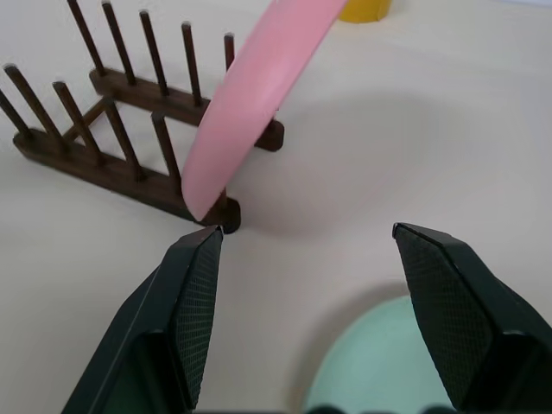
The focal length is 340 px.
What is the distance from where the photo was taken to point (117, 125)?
0.777ft

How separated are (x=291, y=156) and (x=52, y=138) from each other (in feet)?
0.669

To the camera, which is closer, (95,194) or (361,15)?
(95,194)

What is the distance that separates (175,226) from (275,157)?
107 mm

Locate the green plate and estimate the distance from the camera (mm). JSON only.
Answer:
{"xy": [379, 363], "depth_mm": 220}

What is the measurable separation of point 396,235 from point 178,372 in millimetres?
75

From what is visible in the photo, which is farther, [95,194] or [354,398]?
[95,194]

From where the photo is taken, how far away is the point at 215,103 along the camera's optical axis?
0.155m

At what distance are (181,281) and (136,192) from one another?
22.1cm

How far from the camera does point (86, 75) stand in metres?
0.354

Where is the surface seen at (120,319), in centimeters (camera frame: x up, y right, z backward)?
(-2.1, -2.9, -6.3)

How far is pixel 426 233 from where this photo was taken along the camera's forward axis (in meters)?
0.089

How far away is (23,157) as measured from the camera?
295 millimetres

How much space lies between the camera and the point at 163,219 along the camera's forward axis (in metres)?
0.271

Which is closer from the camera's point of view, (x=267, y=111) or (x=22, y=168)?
(x=267, y=111)

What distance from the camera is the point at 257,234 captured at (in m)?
0.268

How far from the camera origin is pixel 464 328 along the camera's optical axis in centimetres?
6.8

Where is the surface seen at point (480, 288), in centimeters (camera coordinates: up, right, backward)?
(-1.6, 4.0, -6.7)
